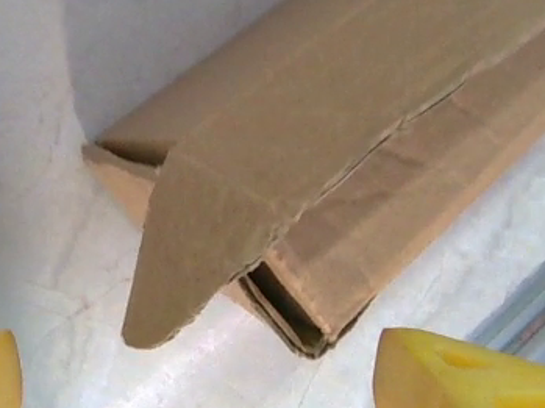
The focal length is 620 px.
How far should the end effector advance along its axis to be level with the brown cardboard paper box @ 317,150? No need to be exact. 0.04 meters along the approach axis.
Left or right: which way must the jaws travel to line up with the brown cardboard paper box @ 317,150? Right!
